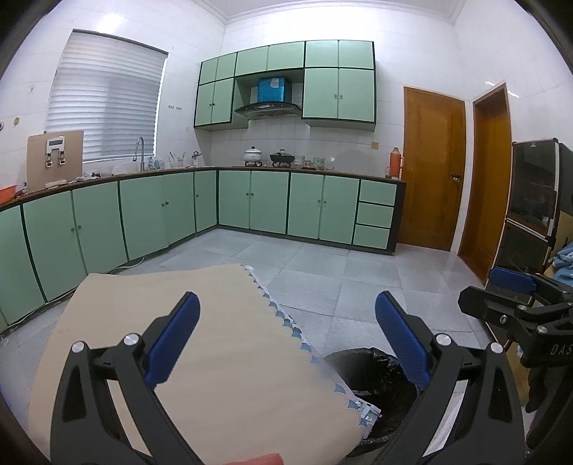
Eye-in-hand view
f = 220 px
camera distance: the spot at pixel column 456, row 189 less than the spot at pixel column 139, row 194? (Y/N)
N
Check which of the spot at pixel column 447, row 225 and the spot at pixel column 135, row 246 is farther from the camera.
The spot at pixel column 447, row 225
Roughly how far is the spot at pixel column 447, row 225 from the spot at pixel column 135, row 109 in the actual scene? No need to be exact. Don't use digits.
Thirteen feet
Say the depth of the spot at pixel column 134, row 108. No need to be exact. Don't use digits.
Five feet
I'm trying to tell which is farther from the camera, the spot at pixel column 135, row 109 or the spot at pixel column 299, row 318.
The spot at pixel column 135, row 109
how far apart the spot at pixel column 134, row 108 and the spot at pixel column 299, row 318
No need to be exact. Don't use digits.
Eight feet
